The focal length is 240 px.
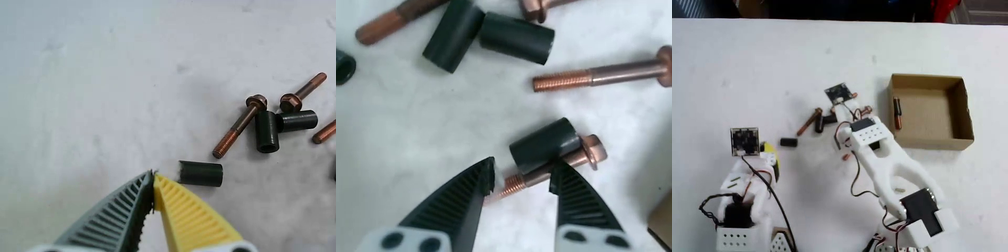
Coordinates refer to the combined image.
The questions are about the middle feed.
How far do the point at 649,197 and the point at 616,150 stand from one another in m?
0.034

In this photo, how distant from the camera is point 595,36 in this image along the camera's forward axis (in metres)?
0.116

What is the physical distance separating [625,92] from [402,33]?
116 mm

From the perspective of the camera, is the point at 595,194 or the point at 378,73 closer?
the point at 595,194

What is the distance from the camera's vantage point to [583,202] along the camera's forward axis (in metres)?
0.093

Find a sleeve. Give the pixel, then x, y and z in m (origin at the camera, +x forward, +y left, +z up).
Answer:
[544,144], at (0.117, -0.018, -0.009)

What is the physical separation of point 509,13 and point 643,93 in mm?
78

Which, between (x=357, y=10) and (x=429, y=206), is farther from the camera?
(x=357, y=10)

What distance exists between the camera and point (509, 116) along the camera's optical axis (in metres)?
0.126

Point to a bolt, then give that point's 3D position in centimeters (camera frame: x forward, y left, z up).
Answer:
(533, 176), at (12.5, -1.3, -2.6)

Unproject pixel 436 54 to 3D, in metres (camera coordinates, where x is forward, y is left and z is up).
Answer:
(0.107, 0.033, 0.032)

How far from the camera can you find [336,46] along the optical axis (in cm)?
12.2

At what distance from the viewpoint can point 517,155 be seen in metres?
0.119

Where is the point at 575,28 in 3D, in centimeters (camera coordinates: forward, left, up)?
(11.5, -3.2, 4.7)

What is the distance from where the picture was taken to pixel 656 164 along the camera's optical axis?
0.128m

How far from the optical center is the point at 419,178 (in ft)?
0.443

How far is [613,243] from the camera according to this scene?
72 mm

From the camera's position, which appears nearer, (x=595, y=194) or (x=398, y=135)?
(x=595, y=194)

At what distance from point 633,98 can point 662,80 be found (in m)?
0.015
